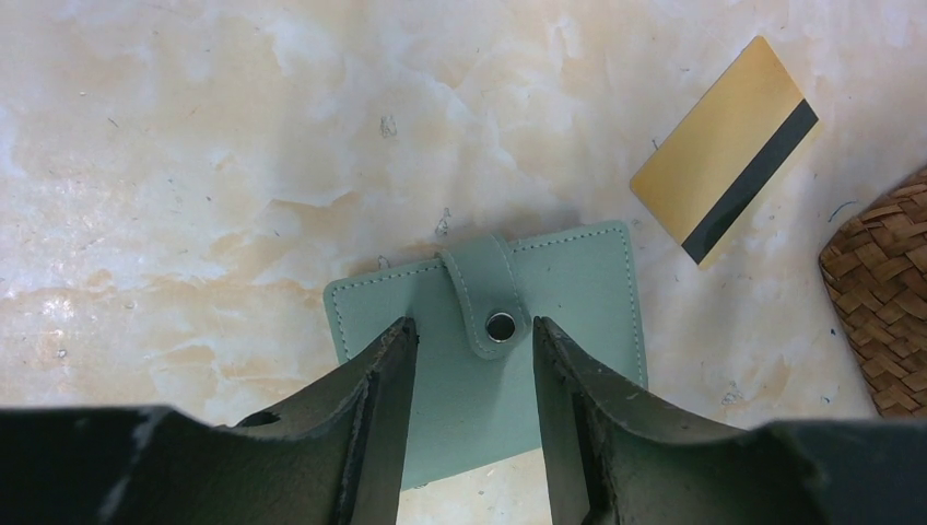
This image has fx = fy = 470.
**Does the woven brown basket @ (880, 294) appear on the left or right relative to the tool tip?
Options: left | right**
right

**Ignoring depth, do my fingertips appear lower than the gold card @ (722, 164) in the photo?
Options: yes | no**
yes

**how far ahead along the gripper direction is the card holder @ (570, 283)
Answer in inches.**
0.7 inches

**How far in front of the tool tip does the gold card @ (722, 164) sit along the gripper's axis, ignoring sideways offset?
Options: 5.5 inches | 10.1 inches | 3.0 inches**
3.0 inches

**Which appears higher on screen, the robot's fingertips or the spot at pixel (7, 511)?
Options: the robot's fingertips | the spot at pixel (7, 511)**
the robot's fingertips

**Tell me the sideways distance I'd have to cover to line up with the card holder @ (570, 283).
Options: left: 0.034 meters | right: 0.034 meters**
right: 0.034 meters

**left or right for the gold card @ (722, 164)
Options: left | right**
right

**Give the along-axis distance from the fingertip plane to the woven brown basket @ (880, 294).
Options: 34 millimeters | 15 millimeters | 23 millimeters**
34 millimeters

